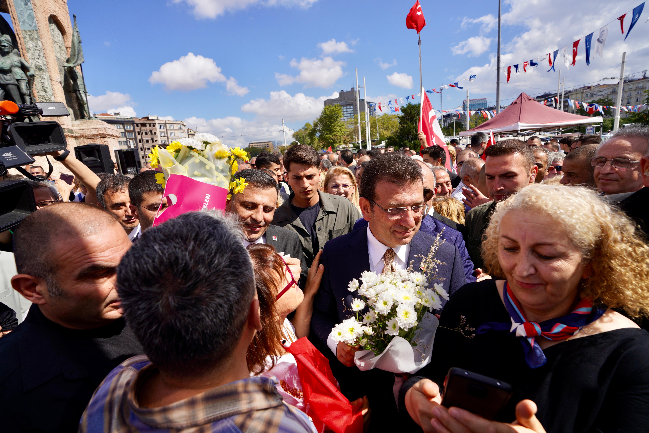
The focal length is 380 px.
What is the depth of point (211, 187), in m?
1.15
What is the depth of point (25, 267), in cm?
86.1
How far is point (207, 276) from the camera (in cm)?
60.2
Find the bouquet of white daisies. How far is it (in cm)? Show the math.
Location: (394, 317)
Edge pixels: (361, 369), (442, 241)
Size in pixels = sqrt((442 - 361)**2 + (369 - 241)**2) = 151 px
Physical size ~ 38.2 cm
Distance from the camera = focal length * physical size / size in pixels = 380 * 38.2 / 151 = 96.1 cm
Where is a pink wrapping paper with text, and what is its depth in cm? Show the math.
Location: (189, 197)
Edge pixels: (158, 211), (227, 190)
Size in pixels = sqrt((227 - 158)**2 + (211 - 190)**2) = 72 px
Physical size ~ 21.6 cm
Distance from the camera = focal length * physical size / size in pixels = 380 * 21.6 / 72 = 114.0 cm
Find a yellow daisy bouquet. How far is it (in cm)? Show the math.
Location: (199, 161)
Edge pixels: (149, 154), (247, 159)
Size in pixels = sqrt((247 - 149)**2 + (159 - 154)**2) = 98 px
Physical size ~ 30.7 cm
Distance from the camera = focal length * physical size / size in pixels = 380 * 30.7 / 98 = 119.0 cm
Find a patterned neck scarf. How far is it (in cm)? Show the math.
Location: (542, 328)
Edge pixels: (477, 332), (601, 316)
Size in pixels = sqrt((601 - 477)**2 + (332 - 316)**2) = 125 px
Physical size ~ 26.8 cm
Distance from the camera = focal length * physical size / size in pixels = 380 * 26.8 / 125 = 81.5 cm
